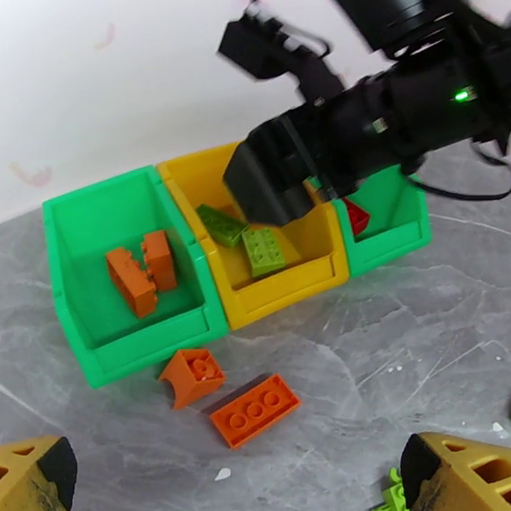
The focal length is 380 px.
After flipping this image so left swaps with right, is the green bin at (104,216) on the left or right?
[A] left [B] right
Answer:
[B] right
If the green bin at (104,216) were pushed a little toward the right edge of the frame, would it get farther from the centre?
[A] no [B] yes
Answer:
[A] no
